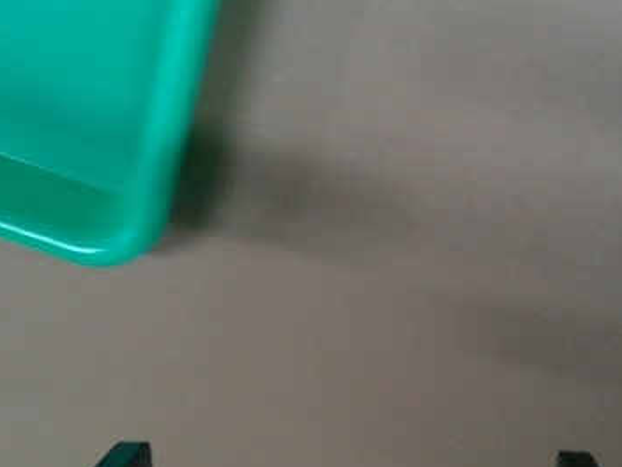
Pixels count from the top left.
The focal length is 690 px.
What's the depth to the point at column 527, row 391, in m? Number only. 0.284
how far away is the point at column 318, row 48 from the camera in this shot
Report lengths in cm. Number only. 23.9
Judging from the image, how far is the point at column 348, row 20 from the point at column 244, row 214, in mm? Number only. 85
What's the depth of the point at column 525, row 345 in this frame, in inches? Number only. 10.8
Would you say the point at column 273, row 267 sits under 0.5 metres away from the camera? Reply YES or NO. YES
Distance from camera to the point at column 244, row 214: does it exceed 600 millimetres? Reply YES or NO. NO
